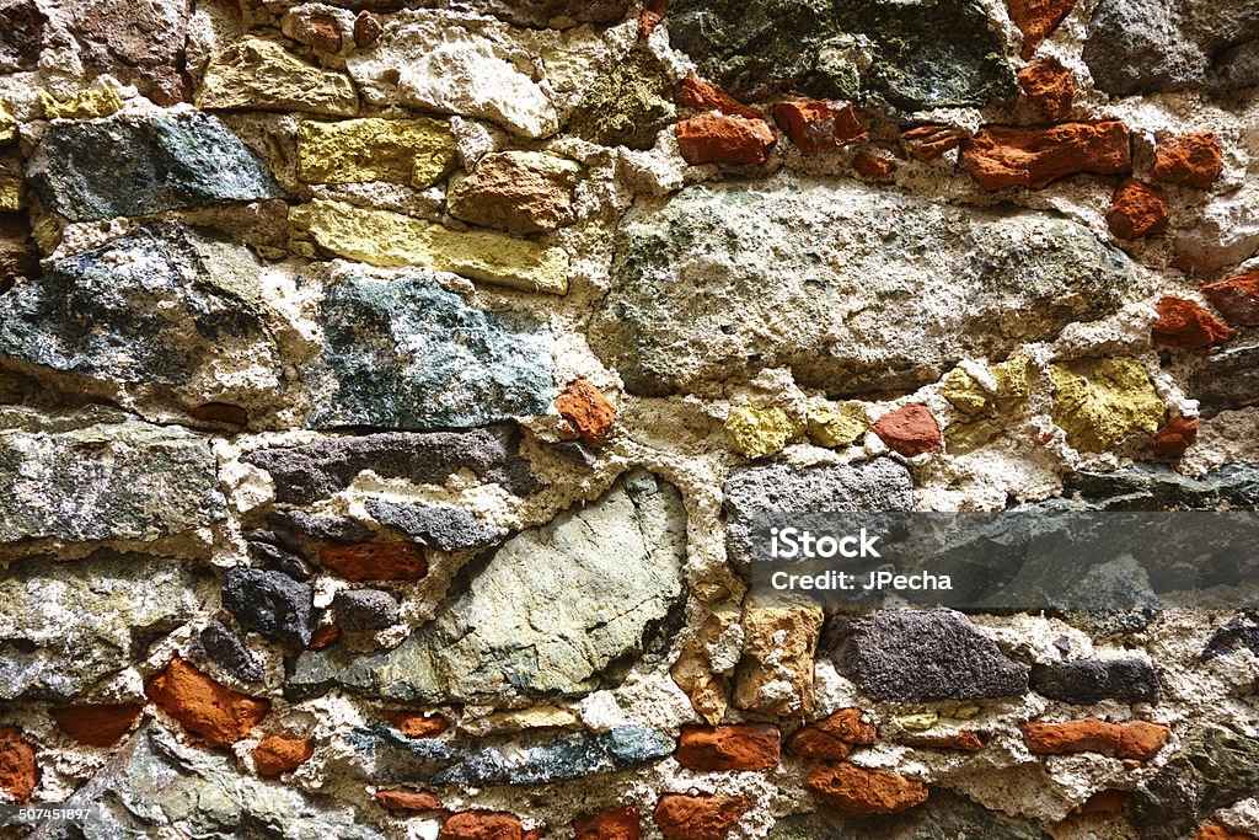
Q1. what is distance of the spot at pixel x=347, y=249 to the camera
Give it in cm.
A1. 96.6 centimeters

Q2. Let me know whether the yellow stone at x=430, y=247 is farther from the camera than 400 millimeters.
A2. yes

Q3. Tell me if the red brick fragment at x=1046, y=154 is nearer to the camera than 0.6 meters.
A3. no

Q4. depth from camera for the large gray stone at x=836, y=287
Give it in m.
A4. 1.002 meters

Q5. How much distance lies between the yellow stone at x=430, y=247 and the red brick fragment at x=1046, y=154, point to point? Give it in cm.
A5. 66.2 centimeters

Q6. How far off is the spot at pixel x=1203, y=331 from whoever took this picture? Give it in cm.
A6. 99.7 centimeters

